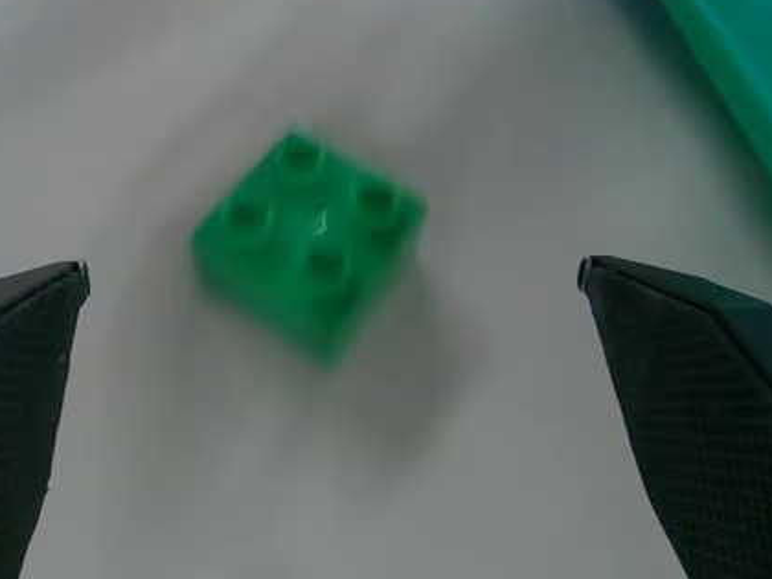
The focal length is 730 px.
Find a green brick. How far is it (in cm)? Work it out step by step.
Pixel: (306, 243)
Edges: (256, 314), (356, 164)
Apparent span = √((356 - 256)² + (314 - 164)²) = 180 px
Actual span ≈ 3.4 cm
Distance = focal length · actual span / apparent span = 730 · 3.4 / 180 = 13.8 cm
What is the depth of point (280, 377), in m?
0.141
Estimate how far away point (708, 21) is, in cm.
15.5
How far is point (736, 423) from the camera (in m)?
0.068
